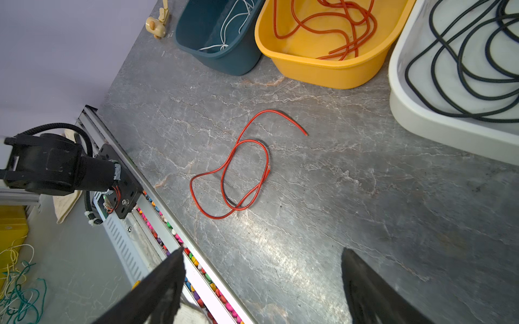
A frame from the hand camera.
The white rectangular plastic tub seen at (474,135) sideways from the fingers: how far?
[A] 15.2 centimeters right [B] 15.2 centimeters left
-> A
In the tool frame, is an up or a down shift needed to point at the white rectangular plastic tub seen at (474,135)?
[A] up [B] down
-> A
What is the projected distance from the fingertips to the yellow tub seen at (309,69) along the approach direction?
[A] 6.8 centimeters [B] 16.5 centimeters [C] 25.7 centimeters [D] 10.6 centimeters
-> B
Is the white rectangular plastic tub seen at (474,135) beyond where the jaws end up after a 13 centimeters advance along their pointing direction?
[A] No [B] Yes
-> A
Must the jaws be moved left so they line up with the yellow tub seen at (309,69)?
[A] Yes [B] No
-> B
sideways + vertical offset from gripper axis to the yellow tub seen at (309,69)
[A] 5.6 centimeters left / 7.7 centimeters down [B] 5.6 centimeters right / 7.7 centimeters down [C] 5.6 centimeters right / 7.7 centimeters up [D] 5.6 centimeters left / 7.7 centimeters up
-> C
